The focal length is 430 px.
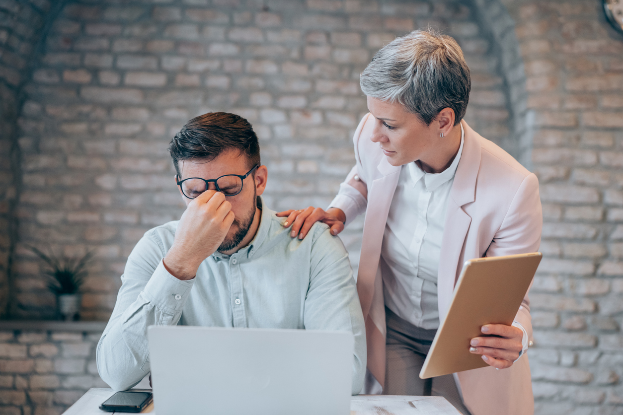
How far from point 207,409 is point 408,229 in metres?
0.91

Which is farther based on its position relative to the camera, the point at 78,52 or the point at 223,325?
the point at 78,52

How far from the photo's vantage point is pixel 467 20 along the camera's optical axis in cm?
287

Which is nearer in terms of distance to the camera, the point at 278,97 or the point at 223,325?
the point at 223,325

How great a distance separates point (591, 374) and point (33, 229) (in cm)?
358

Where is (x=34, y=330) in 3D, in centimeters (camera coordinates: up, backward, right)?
(-75, -264, -169)

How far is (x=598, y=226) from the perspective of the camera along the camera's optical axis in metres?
2.56

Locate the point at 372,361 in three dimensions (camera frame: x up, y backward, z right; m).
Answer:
(-0.55, -1.55, 0.22)

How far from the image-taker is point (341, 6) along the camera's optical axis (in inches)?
110

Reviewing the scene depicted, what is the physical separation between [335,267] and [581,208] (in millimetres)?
1923

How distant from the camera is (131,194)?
9.22 feet

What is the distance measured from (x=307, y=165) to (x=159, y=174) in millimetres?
965

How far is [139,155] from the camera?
9.23 ft

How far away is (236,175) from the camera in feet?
4.20

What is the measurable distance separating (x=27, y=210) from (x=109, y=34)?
1.25 metres

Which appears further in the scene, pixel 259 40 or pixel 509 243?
pixel 259 40

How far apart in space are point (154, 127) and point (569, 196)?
2586 millimetres

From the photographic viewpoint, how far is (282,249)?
1.40m

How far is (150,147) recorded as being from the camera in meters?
2.81

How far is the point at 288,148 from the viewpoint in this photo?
9.33ft

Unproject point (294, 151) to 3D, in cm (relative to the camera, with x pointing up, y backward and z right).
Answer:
(37, -284, -11)
